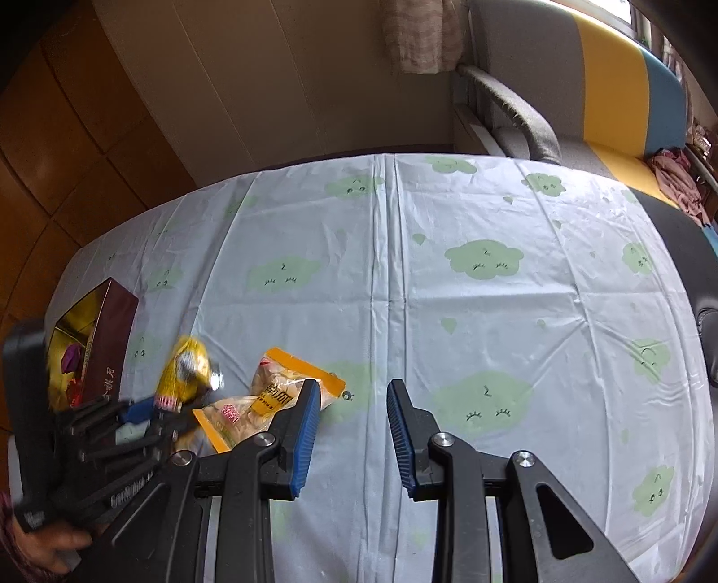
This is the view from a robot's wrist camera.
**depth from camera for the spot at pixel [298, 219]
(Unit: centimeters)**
28.5

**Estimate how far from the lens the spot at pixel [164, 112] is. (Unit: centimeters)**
86.5

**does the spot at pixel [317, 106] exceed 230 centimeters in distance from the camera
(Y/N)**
N.

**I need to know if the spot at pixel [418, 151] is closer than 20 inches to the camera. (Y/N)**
N.

